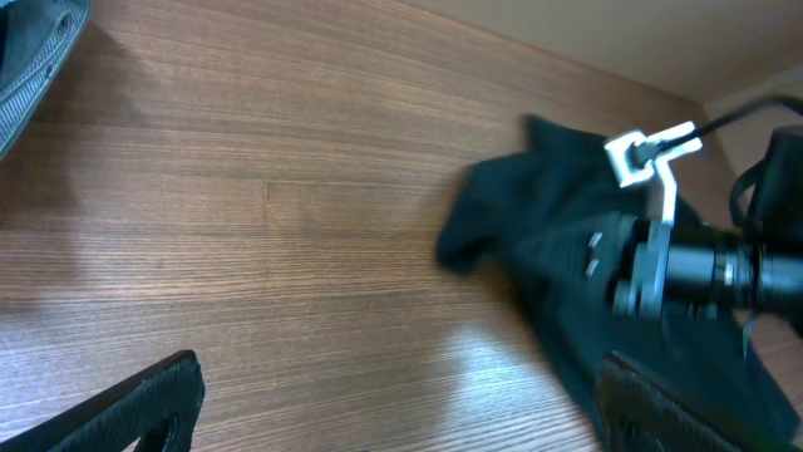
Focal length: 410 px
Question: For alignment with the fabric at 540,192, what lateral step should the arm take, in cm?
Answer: 16.7 to the right

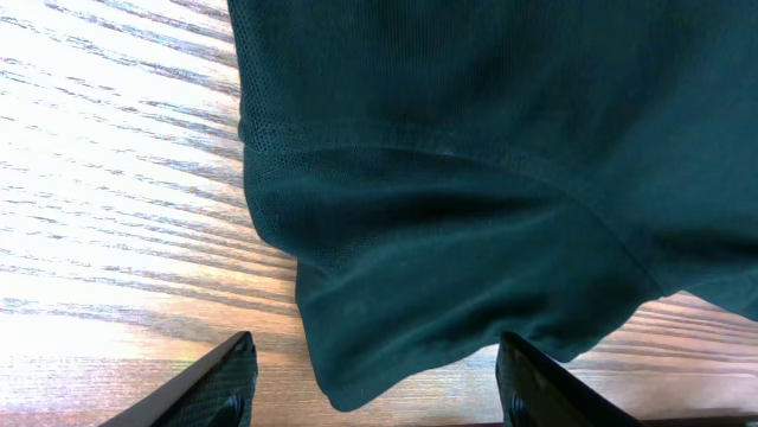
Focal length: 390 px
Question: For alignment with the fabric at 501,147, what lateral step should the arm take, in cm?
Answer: 4.2 to the right

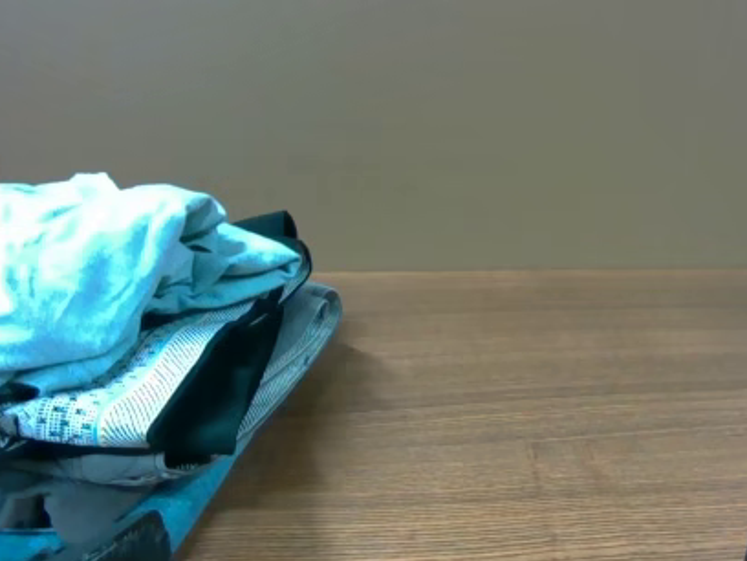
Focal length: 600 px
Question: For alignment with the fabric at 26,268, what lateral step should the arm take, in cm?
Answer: 18.5 to the left

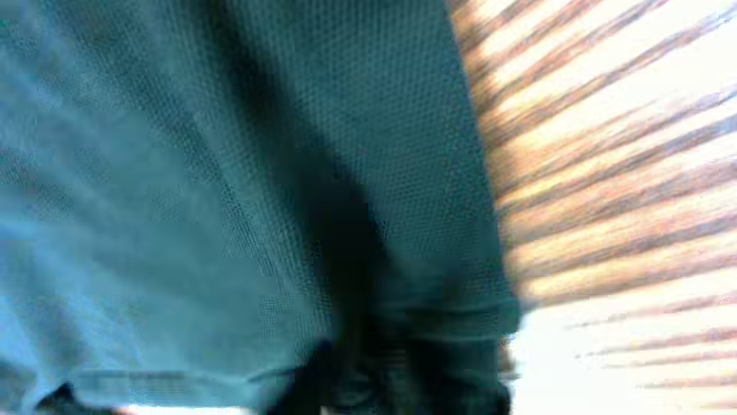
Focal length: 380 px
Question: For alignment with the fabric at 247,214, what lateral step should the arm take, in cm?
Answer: 2.4 to the left

